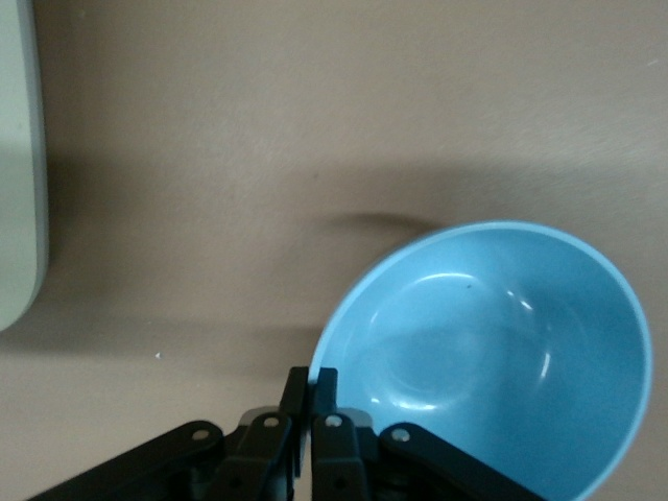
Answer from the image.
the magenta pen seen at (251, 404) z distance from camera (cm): not found
